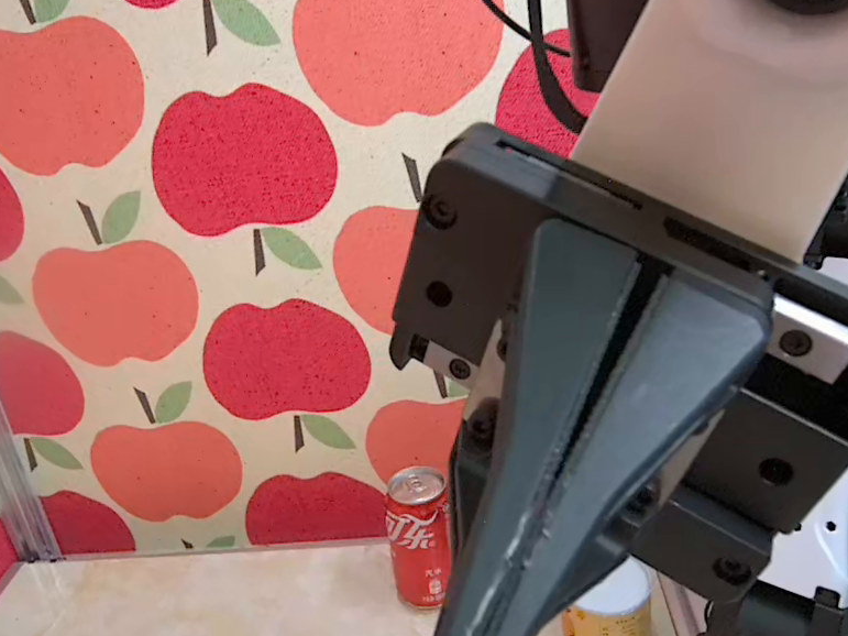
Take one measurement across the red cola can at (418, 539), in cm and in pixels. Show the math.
Physical size ~ 12.6 cm
Edge pixels: (413, 468), (424, 607)
Size in pixels = sqrt((424 - 413)**2 + (607 - 468)**2) = 139 px
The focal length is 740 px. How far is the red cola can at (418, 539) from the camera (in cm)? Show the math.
Distance from the camera = focal length * physical size / size in pixels = 740 * 12.6 / 139 = 67.1 cm
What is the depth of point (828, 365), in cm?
14.0
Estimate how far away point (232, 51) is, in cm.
68.6
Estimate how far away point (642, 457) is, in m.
0.120
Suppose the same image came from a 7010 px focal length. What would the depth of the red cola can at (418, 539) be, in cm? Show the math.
Distance from the camera = focal length * physical size / size in pixels = 7010 * 12.6 / 139 = 635.4 cm
